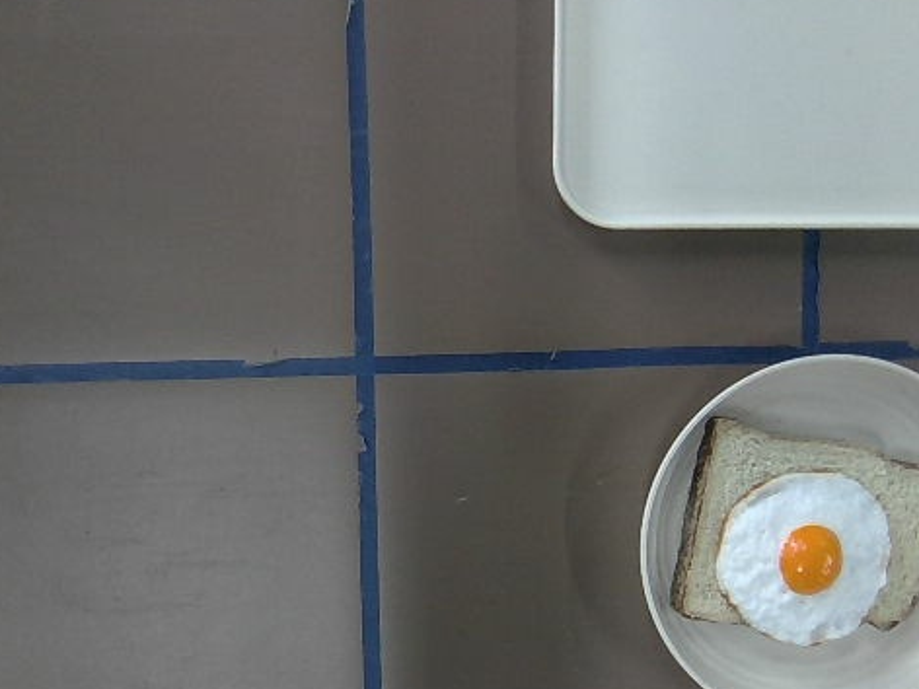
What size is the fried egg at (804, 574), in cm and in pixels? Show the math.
Actual span: about 9.0 cm
Edges: (804, 473), (804, 645)
Apparent span = 645 - 473 = 172 px
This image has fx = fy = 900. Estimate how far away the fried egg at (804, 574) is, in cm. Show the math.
Distance from the camera = focal length * actual span / apparent span = 900 * 9.0 / 172 = 47.1 cm
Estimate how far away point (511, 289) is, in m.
0.480
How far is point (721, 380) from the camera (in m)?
0.488
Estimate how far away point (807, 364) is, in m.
0.462
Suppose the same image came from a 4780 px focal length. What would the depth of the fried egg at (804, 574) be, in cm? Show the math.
Distance from the camera = focal length * actual span / apparent span = 4780 * 9.0 / 172 = 250.1 cm
